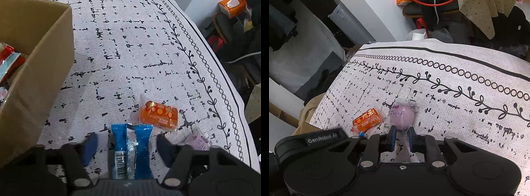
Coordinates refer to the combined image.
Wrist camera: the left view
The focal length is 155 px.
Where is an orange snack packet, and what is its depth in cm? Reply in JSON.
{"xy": [158, 115], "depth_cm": 16.3}
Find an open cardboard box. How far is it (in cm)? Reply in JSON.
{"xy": [31, 78], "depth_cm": 8.5}
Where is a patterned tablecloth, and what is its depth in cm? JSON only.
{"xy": [129, 44], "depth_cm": 22.7}
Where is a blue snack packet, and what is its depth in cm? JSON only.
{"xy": [132, 153], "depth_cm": 13.8}
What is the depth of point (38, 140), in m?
0.139
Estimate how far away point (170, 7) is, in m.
0.310
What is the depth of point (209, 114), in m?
0.209
